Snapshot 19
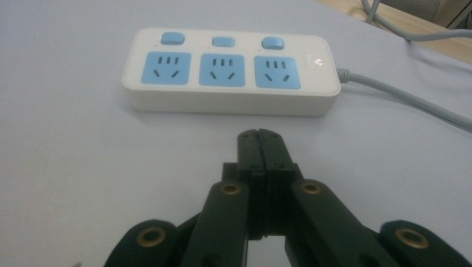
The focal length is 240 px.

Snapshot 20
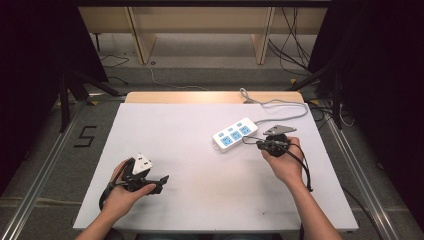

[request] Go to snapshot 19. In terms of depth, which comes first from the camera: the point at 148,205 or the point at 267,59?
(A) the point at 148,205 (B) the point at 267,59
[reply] (A) the point at 148,205
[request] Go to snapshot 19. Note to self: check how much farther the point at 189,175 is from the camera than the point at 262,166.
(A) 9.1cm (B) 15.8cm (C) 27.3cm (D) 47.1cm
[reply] (A) 9.1cm
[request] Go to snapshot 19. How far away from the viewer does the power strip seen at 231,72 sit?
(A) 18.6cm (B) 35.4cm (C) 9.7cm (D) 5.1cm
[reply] (A) 18.6cm
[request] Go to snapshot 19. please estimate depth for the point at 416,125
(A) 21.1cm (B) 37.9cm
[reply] (A) 21.1cm
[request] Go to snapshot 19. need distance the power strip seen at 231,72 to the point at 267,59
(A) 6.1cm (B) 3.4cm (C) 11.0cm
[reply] (B) 3.4cm
